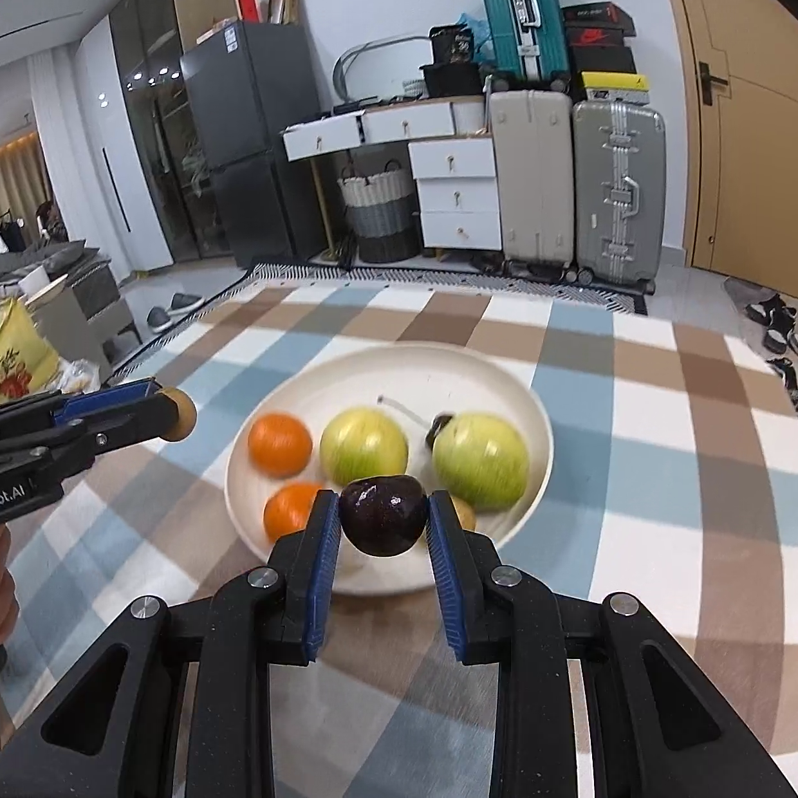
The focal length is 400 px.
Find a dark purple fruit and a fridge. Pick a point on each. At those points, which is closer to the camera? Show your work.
Dark purple fruit: pixel (382, 511), depth ≈ 11.3 cm
Fridge: pixel (250, 84), depth ≈ 135.6 cm
Depths: 11.3 < 135.6
Closer to the camera: dark purple fruit
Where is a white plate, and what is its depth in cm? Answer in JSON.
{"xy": [428, 378], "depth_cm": 29.6}
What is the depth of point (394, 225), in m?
1.678
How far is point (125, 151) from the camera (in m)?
2.027
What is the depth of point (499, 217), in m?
1.400
